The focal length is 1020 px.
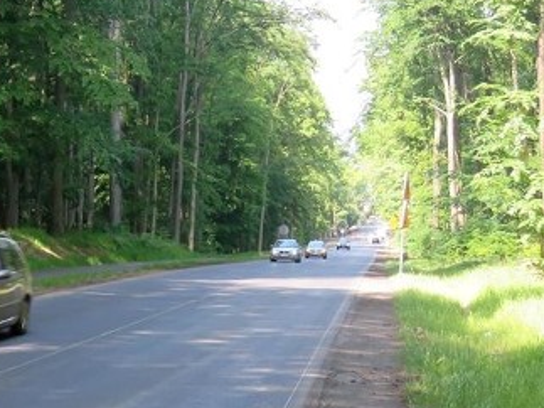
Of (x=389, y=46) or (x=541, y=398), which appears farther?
(x=389, y=46)

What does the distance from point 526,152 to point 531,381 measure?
56.6 feet

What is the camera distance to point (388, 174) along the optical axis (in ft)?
235

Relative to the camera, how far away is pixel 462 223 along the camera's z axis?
157 ft

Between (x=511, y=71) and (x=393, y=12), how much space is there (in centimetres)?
601

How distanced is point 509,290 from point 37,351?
12387 mm

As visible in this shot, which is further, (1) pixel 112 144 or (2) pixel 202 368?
(1) pixel 112 144

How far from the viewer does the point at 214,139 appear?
69.7 meters

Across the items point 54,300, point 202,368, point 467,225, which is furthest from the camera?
point 467,225

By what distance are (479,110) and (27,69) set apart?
51.3 ft

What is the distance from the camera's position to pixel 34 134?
3755 centimetres

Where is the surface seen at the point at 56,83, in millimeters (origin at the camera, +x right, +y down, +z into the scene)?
(-8367, -4717, 39062)

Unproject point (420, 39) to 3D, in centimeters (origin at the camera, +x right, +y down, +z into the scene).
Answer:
(599, -679, 4392)

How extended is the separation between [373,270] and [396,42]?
10.4 meters

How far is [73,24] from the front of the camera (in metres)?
34.9

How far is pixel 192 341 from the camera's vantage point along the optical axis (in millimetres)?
15733

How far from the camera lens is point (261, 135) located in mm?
73867

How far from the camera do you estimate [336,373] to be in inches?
520

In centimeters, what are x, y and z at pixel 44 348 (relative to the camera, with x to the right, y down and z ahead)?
(-324, 207, 1427)

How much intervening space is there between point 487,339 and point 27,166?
2816 centimetres

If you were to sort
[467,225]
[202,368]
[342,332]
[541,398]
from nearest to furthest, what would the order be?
[541,398]
[202,368]
[342,332]
[467,225]

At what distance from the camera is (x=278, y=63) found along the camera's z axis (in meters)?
73.3

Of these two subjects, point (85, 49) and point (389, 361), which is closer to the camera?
point (389, 361)
